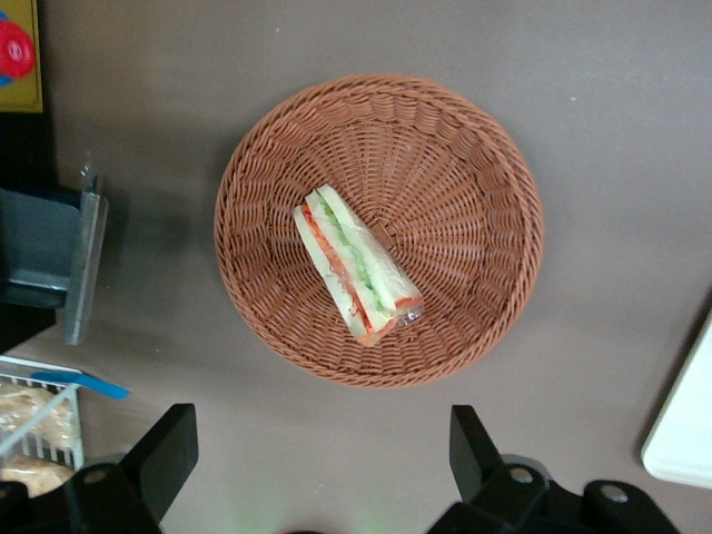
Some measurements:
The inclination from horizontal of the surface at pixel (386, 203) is 3 deg.
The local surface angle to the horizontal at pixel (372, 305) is 38 deg.
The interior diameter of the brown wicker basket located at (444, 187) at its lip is 272 millimeters.
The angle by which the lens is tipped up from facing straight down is 22 deg.
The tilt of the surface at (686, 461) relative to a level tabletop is 3 deg.
